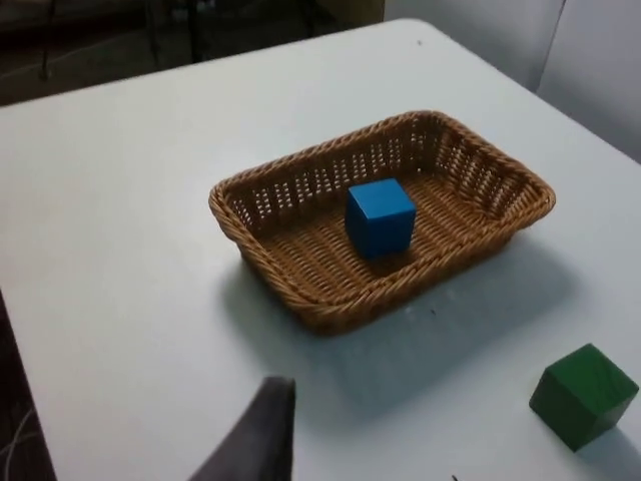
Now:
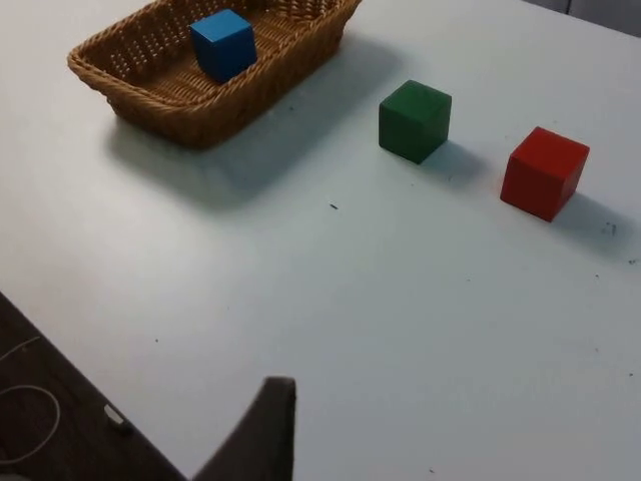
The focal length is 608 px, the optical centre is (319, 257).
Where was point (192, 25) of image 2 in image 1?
[350, 188]
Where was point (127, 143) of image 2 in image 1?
[242, 300]
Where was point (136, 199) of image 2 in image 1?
[230, 380]
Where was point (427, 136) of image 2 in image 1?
[595, 427]
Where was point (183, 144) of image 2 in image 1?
[301, 322]
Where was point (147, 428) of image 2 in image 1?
out of view
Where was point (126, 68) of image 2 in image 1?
[268, 210]
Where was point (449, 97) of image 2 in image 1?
[635, 387]
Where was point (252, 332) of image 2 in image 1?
out of view
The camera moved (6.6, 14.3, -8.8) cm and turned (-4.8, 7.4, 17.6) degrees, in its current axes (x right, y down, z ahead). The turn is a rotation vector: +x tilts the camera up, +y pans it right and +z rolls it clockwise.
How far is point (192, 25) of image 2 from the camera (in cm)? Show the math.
Same point in image 1: (350, 188)
Lens distortion: small
Without the rotation = (350, 188) rotated by (4.8, -7.4, -17.6) degrees = (242, 142)
Parallax in y = 142 - 25 = 117 px
Pixels from centre = 142 - 257 = -115 px
Depth = (focal length · move down - pixels from centre · move ahead) / parallax = (608 · 14.3 - (-115) · (-8.8)) / 117 = (8694.4 - 1012) / 117 = 7682.4 / 117 = 65.7 cm
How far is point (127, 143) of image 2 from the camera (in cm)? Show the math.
Same point in image 1: (242, 300)
Lens distortion: small
Without the rotation = (242, 300) rotated by (4.8, -7.4, -17.6) degrees = (171, 284)
Parallax in y = 284 - 143 = 141 px
Pixels from centre = 284 - 257 = 27 px
Depth = (focal length · move down - pixels from centre · move ahead) / parallax = (608 · 14.3 - 27 · (-8.8)) / 141 = (8694.4 - (-237.6)) / 141 = 8932 / 141 = 63.3 cm
